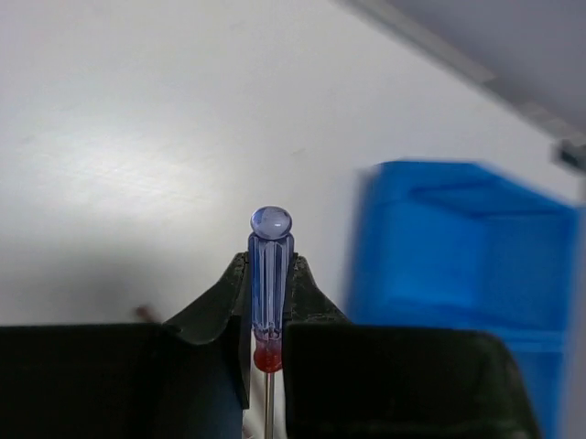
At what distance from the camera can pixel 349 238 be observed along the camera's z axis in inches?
14.93

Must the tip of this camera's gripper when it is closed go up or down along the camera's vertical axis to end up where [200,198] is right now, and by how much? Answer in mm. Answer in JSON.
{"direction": "up", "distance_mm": 38}

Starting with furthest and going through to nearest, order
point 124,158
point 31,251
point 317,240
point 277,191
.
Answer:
1. point 317,240
2. point 277,191
3. point 124,158
4. point 31,251

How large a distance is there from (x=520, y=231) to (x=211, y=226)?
1.274 ft

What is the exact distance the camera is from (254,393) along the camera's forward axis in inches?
3.86

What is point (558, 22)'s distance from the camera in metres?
0.40

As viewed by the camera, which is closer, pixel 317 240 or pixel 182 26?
pixel 182 26

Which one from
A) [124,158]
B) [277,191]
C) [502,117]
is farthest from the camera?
[502,117]

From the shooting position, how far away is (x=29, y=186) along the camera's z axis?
0.25 metres

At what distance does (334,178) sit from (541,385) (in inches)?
13.06

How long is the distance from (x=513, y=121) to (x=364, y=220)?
32.1 cm

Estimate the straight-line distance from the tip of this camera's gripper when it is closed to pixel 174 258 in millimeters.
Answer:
168

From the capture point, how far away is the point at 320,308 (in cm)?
8.9

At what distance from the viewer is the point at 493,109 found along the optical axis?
0.50m

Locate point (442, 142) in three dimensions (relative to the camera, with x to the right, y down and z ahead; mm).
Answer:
(195, -101, 446)

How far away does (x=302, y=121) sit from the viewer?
0.35 m

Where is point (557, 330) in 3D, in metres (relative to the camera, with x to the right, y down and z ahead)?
(0.303, 0.120, 0.397)

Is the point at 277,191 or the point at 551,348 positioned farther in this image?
the point at 551,348

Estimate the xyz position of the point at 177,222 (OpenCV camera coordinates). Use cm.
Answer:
(-8.9, 0.0, 29.4)

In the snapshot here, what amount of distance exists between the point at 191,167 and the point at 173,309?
118 millimetres

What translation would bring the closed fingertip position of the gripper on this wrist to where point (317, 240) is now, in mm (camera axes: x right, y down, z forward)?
(36, 0, 210)

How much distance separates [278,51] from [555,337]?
41.2 centimetres

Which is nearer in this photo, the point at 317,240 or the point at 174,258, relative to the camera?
the point at 174,258

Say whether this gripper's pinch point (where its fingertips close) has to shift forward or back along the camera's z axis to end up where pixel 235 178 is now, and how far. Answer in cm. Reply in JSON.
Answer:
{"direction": "forward", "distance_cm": 16.8}

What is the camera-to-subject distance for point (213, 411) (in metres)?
0.06

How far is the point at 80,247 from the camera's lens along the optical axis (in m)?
0.26

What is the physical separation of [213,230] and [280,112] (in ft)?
0.42
